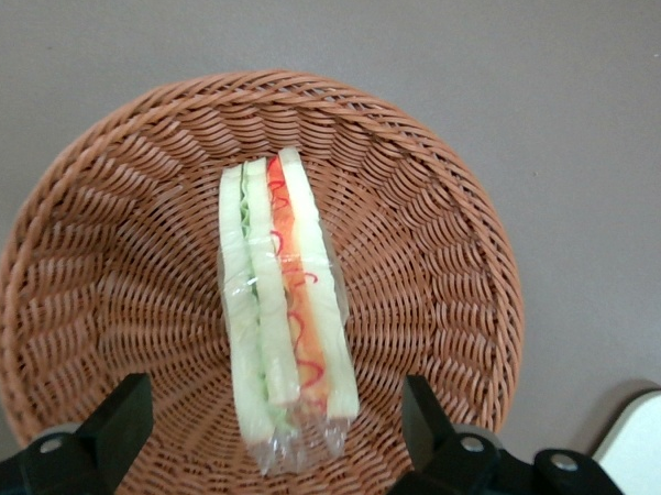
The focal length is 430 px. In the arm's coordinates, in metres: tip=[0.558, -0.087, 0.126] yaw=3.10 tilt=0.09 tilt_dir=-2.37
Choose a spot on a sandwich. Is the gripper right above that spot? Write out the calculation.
Sandwich: pixel (282, 311)
Spot straight below the gripper: (280, 382)
Error right in the picture ≈ 0.001 m
Error up in the picture ≈ 0.022 m
Picture right, in the arm's axes = (cos(yaw), sin(yaw)) = (cos(3.10), sin(3.10)) = (-0.999, 0.042)
Picture up, in the arm's axes = (-sin(yaw), cos(yaw)) = (-0.042, -0.999)
Move = error right × picture right + error up × picture up = 0.001 × (-0.999, 0.042) + 0.022 × (-0.042, -0.999) = (-0.002, -0.022) m
New position = tip + move = (0.558, -0.087) + (-0.002, -0.022) = (0.556, -0.109) m
Distance to move = √((-0.002)² + (-0.022)²) = 0.022 m
Lined up (within 0.02 m)? 0.022 ≥ 0.02, so no
